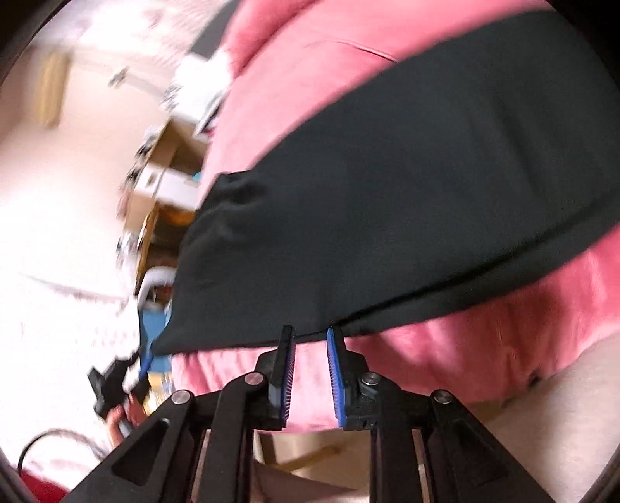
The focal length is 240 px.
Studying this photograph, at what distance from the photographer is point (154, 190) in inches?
52.64

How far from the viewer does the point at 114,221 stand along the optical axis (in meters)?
1.446

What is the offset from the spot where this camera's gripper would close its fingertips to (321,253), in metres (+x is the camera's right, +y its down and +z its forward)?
(0.009, -0.049, 0.036)

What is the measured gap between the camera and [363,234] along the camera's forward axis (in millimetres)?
144

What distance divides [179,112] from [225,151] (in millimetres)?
1698

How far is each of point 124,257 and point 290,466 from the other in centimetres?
170.7

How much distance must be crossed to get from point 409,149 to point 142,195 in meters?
1.686

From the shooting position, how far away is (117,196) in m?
1.485

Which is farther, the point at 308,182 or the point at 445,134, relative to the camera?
the point at 308,182

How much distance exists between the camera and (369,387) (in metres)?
0.073

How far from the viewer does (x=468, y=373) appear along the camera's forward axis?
9.5 cm

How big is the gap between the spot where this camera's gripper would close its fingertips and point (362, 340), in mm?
35

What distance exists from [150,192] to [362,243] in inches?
66.64

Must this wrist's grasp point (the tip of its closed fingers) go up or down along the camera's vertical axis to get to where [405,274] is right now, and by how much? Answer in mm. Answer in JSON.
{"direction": "up", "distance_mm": 35}

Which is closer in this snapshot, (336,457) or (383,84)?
(383,84)

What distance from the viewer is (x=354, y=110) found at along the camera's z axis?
16.3 cm

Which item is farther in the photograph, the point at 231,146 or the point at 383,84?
the point at 231,146

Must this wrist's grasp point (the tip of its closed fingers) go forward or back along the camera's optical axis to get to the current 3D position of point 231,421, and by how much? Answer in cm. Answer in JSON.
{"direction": "back", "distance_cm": 7.3}

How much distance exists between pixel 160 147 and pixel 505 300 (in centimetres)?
231.4

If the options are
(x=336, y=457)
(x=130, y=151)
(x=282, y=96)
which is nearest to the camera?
(x=282, y=96)

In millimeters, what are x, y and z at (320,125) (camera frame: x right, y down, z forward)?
(12, -132, 187)

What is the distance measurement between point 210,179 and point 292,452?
1071 millimetres

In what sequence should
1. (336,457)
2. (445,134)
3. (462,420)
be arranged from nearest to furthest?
(462,420)
(445,134)
(336,457)

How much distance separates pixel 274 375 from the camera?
82mm

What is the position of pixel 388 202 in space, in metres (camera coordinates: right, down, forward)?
(0.049, -0.042, 0.137)

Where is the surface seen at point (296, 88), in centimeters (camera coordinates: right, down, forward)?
(-1.6, -28.0, 28.8)

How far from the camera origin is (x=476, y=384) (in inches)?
3.60
